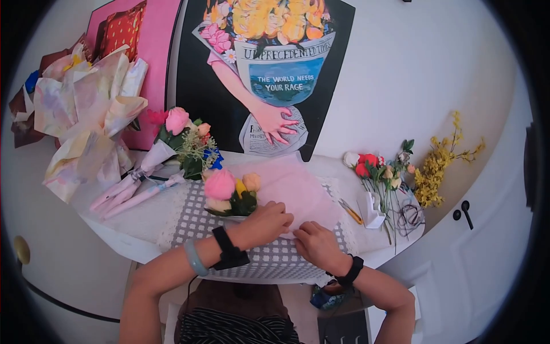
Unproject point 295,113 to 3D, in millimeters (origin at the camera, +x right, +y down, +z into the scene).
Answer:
(78, -159, 498)

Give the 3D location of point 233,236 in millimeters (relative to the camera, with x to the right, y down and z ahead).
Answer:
(-57, 113, 269)

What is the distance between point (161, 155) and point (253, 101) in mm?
284

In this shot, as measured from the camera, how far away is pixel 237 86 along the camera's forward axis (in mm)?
441

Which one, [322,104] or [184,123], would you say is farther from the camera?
[322,104]

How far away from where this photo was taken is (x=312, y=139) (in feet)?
1.814

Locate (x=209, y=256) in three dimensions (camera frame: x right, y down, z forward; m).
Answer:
(-0.093, 0.140, 0.242)

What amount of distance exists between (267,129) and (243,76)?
0.176 m

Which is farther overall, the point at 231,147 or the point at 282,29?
the point at 231,147

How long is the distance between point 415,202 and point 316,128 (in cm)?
56.1

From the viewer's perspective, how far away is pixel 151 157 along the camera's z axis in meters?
0.336

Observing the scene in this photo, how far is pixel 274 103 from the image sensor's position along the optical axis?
475 mm

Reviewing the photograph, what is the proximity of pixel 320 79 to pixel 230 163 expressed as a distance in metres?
0.373

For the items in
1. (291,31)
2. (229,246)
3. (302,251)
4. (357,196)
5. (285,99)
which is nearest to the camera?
(229,246)

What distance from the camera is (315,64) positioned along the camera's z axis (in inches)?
16.18

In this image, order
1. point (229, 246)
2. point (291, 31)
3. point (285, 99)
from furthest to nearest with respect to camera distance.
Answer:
point (285, 99), point (291, 31), point (229, 246)

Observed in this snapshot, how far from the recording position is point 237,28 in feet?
1.125

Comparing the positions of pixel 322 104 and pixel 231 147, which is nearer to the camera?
pixel 322 104

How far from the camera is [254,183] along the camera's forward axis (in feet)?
1.244

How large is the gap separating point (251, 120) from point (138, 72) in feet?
1.221

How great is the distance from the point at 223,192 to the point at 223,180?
0.071ft

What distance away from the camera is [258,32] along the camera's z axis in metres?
0.354

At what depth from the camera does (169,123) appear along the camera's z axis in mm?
319
